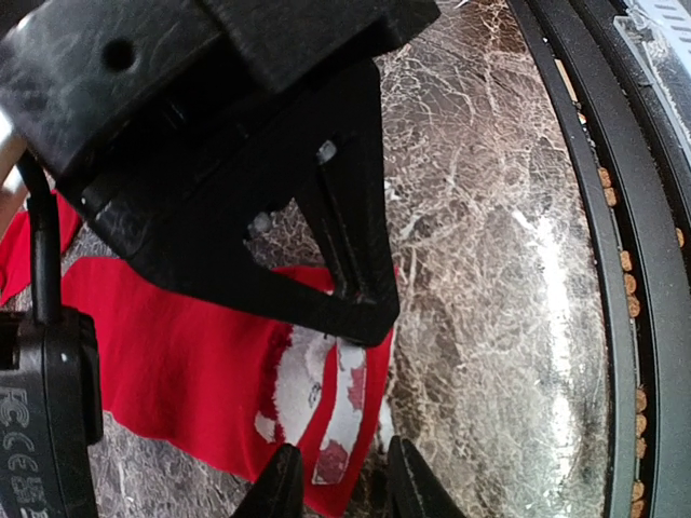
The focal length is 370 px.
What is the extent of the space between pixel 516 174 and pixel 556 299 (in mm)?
51

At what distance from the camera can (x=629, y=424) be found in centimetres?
8.8

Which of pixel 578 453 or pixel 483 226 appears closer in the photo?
pixel 578 453

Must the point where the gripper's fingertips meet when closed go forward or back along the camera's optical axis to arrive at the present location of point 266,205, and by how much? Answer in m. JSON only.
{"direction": "back", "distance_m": 0.025}

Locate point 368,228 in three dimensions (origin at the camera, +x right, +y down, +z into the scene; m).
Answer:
(0.008, -0.008, 0.092)

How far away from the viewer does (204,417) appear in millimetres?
131

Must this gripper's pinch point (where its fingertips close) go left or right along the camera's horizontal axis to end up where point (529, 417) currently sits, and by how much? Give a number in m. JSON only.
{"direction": "right", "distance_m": 0.061}

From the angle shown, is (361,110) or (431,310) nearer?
(361,110)

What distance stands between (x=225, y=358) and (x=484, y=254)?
10.4 centimetres

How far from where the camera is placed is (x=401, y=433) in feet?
0.374

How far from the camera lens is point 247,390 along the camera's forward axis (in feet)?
0.418

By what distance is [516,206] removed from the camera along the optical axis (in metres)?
0.127

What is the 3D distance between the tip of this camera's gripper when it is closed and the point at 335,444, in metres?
0.012

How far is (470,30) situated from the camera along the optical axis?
0.164 metres

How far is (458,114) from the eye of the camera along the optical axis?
14.8 centimetres

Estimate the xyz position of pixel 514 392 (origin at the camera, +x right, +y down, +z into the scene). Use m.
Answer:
(0.058, 0.043, 0.107)

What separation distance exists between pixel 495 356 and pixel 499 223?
48 mm

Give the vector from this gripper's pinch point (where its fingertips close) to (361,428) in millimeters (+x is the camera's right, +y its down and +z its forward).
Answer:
(5, 0, 16)

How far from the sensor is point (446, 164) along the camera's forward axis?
0.465 feet

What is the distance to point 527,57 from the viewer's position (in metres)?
0.147

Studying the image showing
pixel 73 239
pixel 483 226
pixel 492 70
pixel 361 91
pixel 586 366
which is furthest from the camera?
pixel 73 239

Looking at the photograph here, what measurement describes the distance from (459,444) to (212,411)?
0.092 m

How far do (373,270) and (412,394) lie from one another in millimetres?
49

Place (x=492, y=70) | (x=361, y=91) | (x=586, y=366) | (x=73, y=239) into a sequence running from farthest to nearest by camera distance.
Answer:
(x=73, y=239) → (x=492, y=70) → (x=586, y=366) → (x=361, y=91)

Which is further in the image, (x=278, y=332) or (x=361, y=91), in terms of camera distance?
(x=278, y=332)

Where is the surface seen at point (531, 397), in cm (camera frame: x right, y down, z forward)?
(6.4, 4.5, 10.4)

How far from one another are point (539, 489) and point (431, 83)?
0.568 ft
